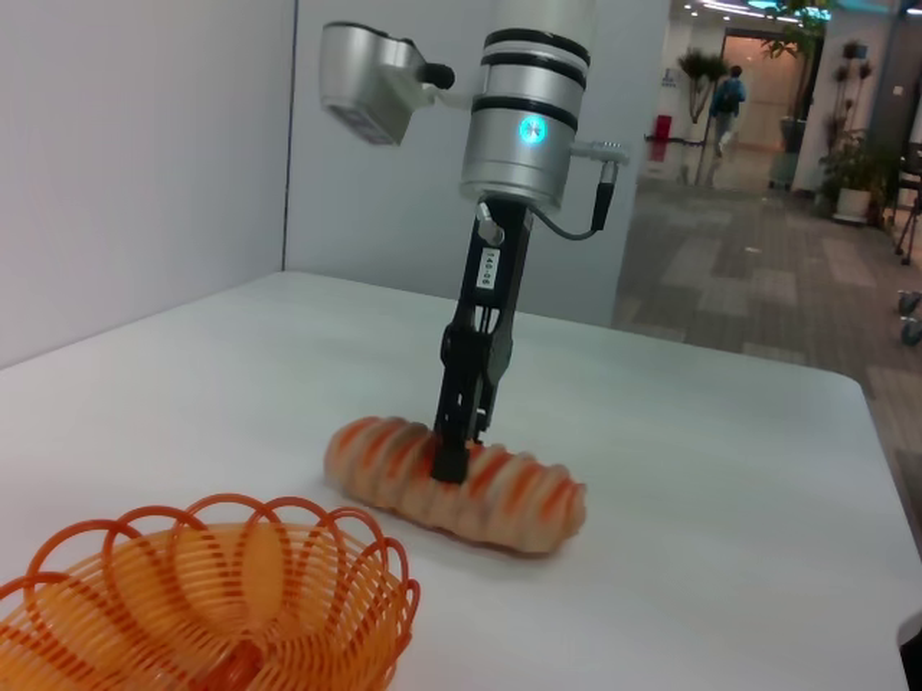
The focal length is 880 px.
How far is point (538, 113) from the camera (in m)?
0.378
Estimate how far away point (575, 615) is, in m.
0.389
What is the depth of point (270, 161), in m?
0.860
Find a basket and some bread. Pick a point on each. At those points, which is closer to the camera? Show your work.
Basket: at (261, 603), depth: about 35.6 cm
Bread: at (520, 504), depth: about 41.8 cm
Depths: 35.6 < 41.8
Closer to the camera: basket
